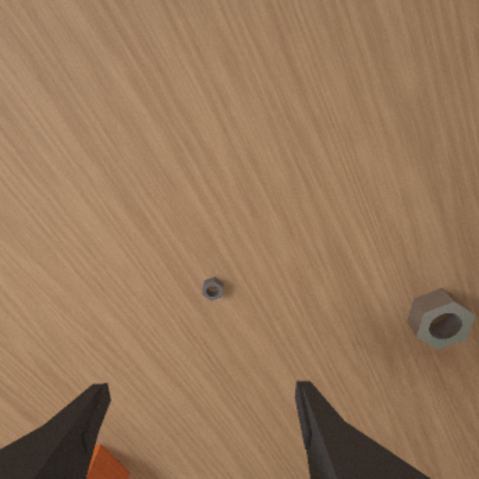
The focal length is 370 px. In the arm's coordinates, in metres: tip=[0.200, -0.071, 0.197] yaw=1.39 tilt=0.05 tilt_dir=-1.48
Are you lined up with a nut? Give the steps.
Nut: pixel (209, 293)
Spot straight below the gripper: (223, 270)
Offset right in the image ≈ -0.008 m
Offset up in the image ≈ -0.016 m
Image right, in the arm's axes = (cos(yaw), sin(yaw)) = (cos(1.39), sin(1.39)) = (0.180, 0.984)
Image up, in the arm's axes = (-sin(yaw), cos(yaw)) = (-0.984, 0.180)
Move = offset right · image right + offset up · image up = -0.008 · (0.180, 0.984) + (-0.016) · (-0.984, 0.180) = (0.014, -0.011) m
New position = tip + move = (0.200, -0.071) + (0.014, -0.011) = (0.214, -0.082) m
Distance to move = √(0.014² + (-0.011)²) = 0.018 m
Lined up (within 0.02 m)? 0.018 < 0.02, so yes
